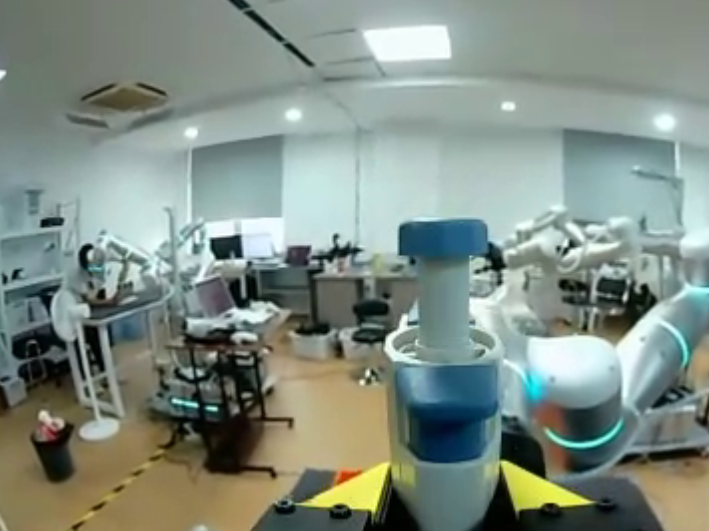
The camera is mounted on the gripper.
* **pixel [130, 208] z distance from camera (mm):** 5025
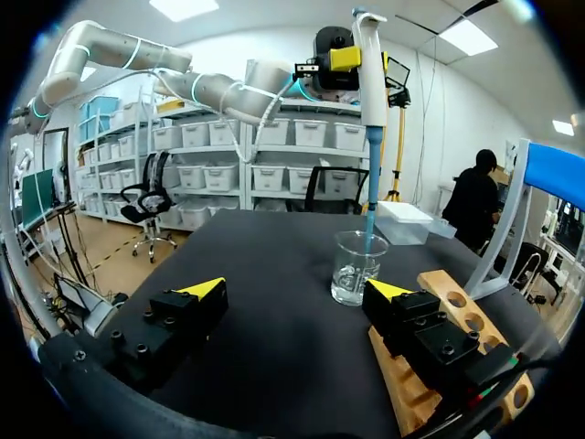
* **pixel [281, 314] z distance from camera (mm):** 208
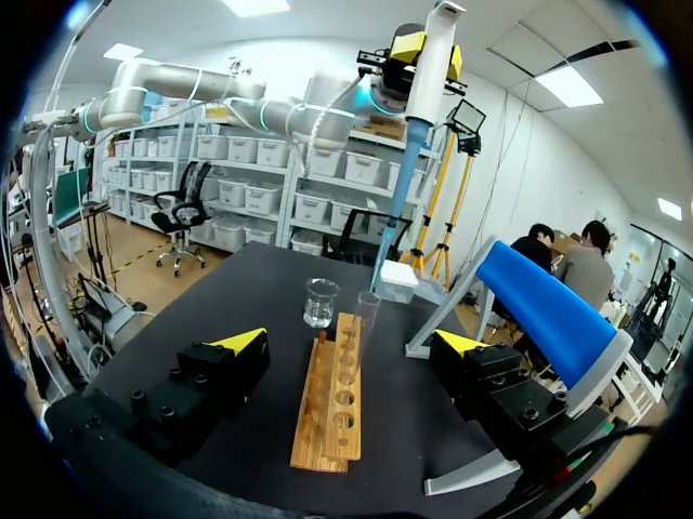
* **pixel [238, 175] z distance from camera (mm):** 2156
